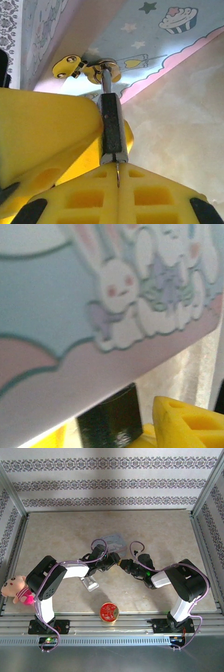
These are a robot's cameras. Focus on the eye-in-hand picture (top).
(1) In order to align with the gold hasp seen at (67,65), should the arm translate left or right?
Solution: left
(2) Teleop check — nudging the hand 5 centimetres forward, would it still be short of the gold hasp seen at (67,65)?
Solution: no
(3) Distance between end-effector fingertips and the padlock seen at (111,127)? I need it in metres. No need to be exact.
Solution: 0.02 metres
